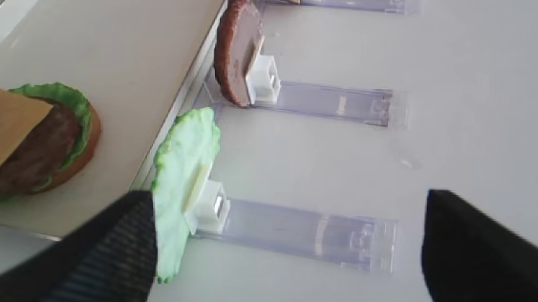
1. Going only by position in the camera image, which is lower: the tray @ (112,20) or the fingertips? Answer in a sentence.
The fingertips are lower in the camera image.
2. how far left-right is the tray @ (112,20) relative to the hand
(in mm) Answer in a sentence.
Seen from the wrist camera, the tray is offset from the fingertips by 171mm to the left.
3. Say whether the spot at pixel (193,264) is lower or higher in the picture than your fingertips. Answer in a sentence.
In the picture, the spot at pixel (193,264) appears lower than the fingertips.
